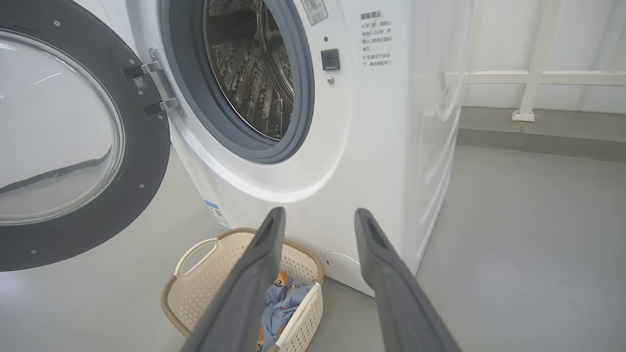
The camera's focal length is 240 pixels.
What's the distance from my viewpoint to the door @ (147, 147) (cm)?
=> 49.6 cm
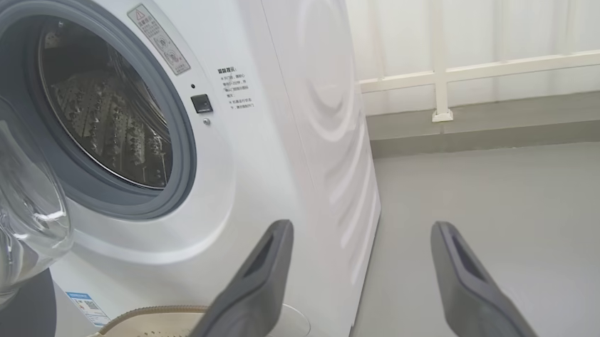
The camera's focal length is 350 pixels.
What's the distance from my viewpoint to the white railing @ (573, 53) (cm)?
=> 100.6 cm
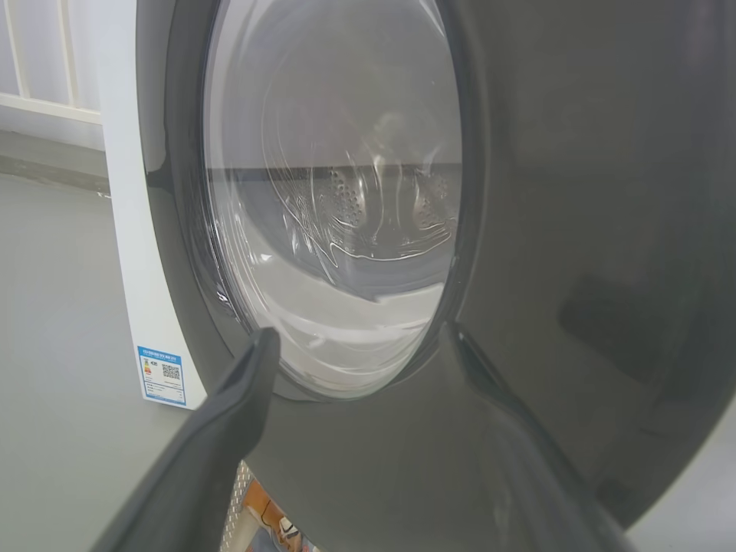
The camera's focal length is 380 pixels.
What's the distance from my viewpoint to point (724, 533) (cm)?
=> 60.7 cm
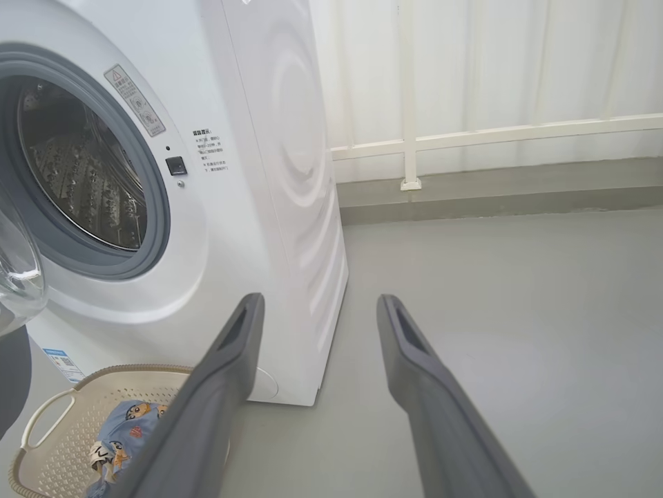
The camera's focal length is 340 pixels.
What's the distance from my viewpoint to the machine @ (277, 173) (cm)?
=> 46.5 cm
